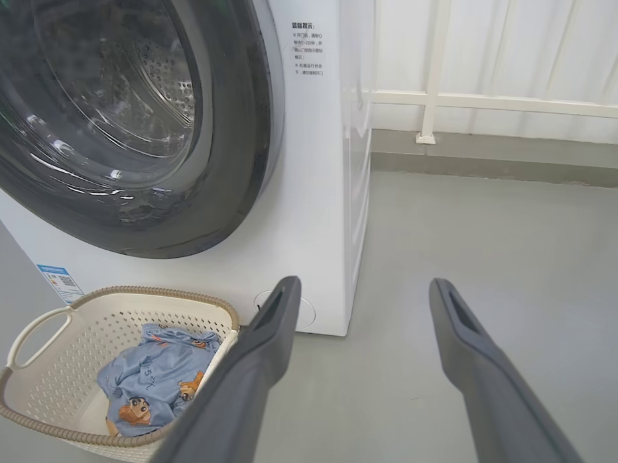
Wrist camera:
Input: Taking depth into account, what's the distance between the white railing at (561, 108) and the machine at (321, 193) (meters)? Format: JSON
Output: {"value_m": 1.056}
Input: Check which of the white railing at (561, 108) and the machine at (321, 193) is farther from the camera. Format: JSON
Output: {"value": "white railing"}
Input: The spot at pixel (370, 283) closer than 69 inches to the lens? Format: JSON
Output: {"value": true}
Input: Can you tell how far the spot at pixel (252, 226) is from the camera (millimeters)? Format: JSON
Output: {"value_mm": 470}
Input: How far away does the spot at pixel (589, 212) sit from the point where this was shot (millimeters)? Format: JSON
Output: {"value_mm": 859}
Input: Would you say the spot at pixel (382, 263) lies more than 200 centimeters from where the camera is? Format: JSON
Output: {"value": false}
